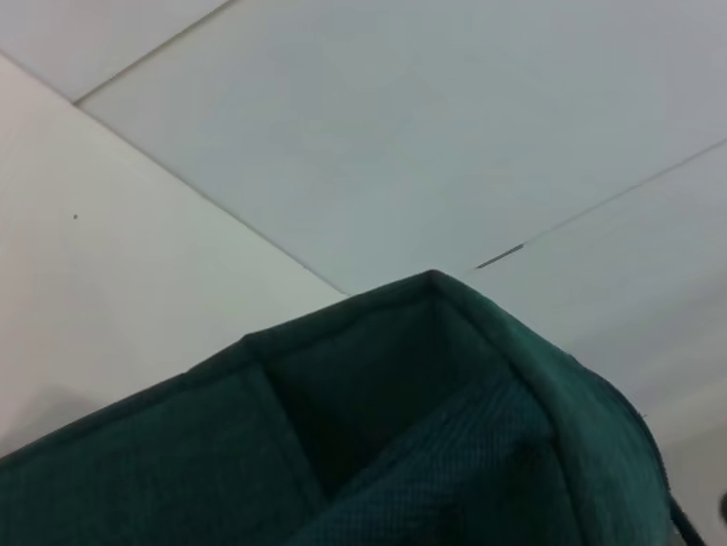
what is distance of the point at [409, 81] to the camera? It's about 485 mm away.
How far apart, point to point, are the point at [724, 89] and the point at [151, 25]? They're about 391 mm apart.
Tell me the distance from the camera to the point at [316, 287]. The point at [316, 287] sits about 652 mm away.
